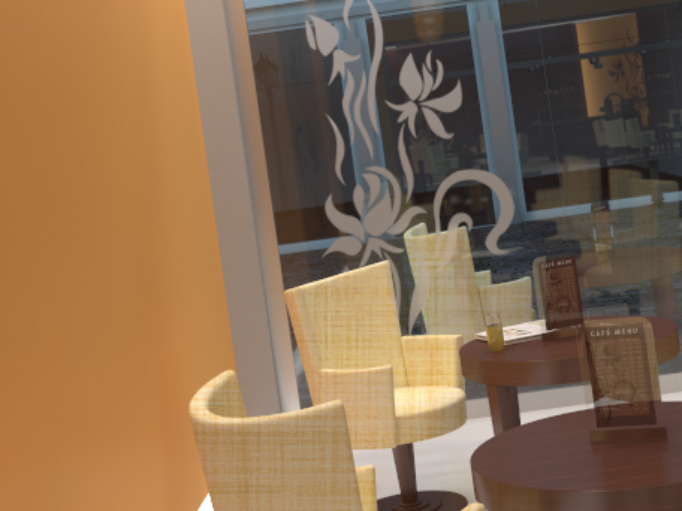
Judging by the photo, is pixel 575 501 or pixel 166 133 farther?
pixel 166 133

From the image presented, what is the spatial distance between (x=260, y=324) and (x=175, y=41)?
1.58m

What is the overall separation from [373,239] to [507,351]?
6.66 feet

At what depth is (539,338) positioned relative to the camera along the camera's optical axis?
5.37 m

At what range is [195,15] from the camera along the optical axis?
6.96m

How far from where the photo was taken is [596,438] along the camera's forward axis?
144 inches

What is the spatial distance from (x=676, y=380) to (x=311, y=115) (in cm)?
240

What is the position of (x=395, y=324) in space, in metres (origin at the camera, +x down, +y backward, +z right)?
(0.31, -5.93, 0.24)

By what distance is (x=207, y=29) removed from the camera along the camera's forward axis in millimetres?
6965

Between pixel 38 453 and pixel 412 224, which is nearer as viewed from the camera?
pixel 38 453

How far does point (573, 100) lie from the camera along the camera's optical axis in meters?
6.95

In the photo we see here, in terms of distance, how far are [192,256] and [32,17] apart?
2260 millimetres

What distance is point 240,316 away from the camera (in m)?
7.11

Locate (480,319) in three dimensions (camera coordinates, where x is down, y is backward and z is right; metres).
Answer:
(0.34, -7.11, 0.75)

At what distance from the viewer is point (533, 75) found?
6.95 meters

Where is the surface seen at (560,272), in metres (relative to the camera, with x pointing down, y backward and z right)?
(0.07, -5.30, 0.88)

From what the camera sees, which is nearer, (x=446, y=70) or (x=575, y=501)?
(x=575, y=501)

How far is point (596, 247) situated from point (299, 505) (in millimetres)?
4244

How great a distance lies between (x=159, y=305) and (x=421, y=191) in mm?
2008

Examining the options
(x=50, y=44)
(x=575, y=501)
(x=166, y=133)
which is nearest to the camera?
(x=575, y=501)

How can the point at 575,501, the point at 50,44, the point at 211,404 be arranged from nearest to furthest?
1. the point at 575,501
2. the point at 211,404
3. the point at 50,44

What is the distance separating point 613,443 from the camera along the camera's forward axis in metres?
3.62

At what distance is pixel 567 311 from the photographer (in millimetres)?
5313
